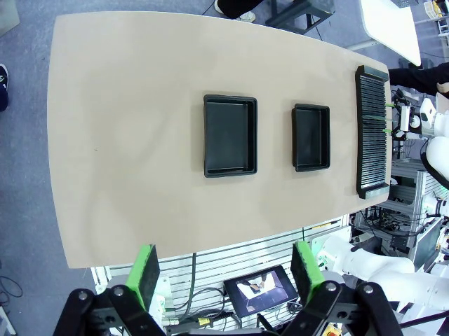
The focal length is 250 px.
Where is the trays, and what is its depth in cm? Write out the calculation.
Pixel: (230, 135)
Edges: (230, 96), (230, 176)
Size in the image = 176 − 96 = 80 px
Real size ≈ 19.0 cm
Depth = focal length × real size / size in the image = 250 × 19.0 / 80 = 59.4 cm
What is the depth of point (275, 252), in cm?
90.4
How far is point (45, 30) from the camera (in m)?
1.020
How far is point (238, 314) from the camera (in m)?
0.741
